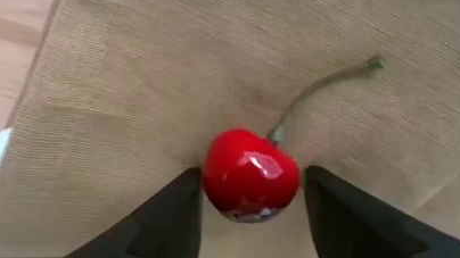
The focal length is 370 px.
[request] If this photo were flipped left to right, would the thin stem at (355, 72) appear to the left or right of the small red cherry at (252, 181)?
[reply] left
[request] From which side of the photo should a sideways-moving cover start so that the small red cherry at (252, 181) stays visible longer than the thin stem at (355, 72), left or right?
[reply] right
[request] With y growing downward, would a filter keeping objects whose y is greater than the y of the thin stem at (355, 72) keep the small red cherry at (252, 181)?
[reply] yes
